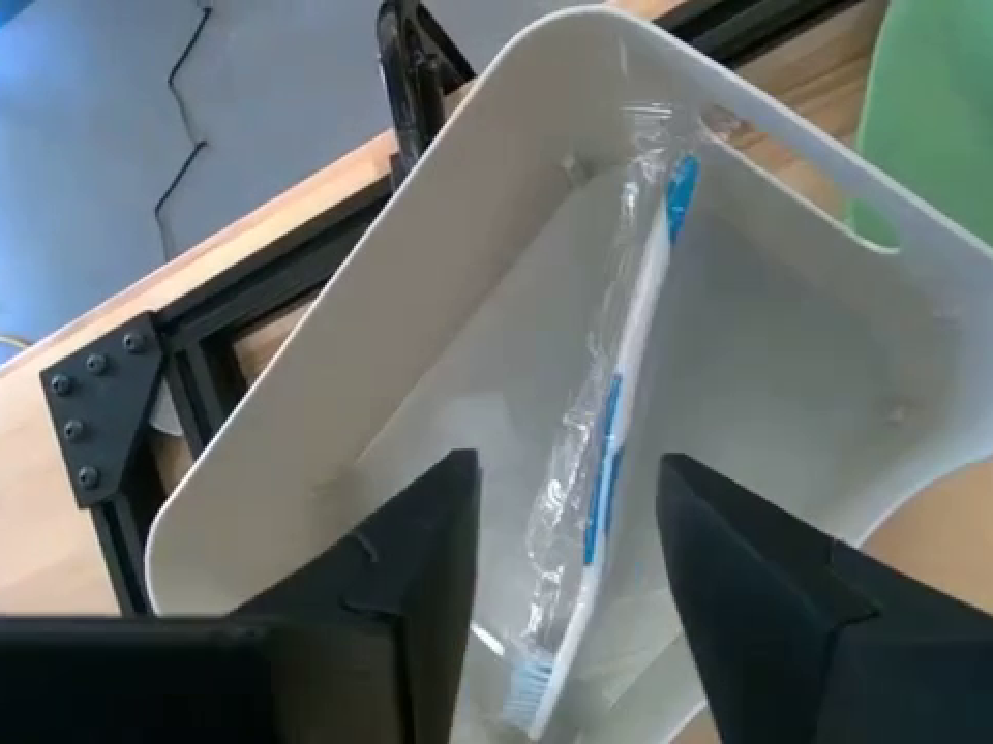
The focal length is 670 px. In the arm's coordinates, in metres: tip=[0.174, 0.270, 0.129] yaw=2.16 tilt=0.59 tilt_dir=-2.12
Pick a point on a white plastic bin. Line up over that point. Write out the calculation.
White plastic bin: at (855, 368)
Going straight down, the gripper lands at: (624, 495)
Error right in the image ≈ 0.067 m
Error up in the image ≈ 0.037 m
Image right, in the arm's axes = (cos(yaw), sin(yaw)) = (cos(2.16), sin(2.16)) = (-0.556, 0.831)
Image up, in the arm's axes = (-sin(yaw), cos(yaw)) = (-0.831, -0.556)
Move = error right × image right + error up × image up = 0.067 × (-0.556, 0.831) + 0.037 × (-0.831, -0.556) = (-0.068, 0.035) m
Goal = tip + move = (0.174, 0.270) + (-0.068, 0.035) = (0.106, 0.305) m
Length of the move = √((-0.068)² + 0.035²) = 0.076 m
Lined up before moving (within 0.02 m)? 0.076 ≥ 0.02, so no
